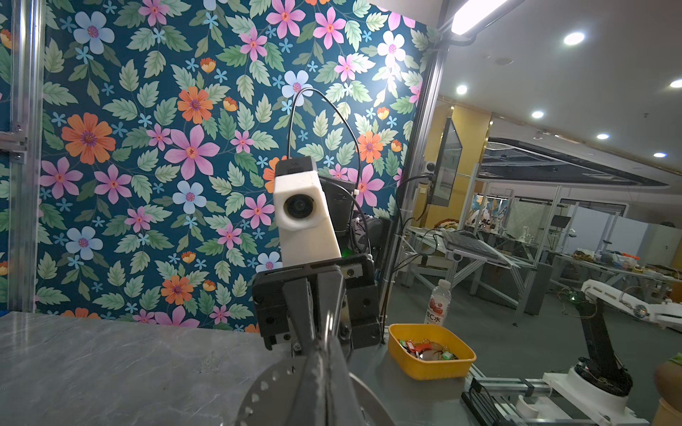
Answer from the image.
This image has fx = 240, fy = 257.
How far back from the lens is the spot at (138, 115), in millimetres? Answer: 634 mm
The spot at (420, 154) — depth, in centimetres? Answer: 74.4 cm
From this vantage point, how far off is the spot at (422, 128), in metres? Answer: 0.734 m
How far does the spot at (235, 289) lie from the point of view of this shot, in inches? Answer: 29.6 in
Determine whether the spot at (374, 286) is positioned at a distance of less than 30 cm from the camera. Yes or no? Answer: yes
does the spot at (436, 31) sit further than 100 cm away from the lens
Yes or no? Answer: no
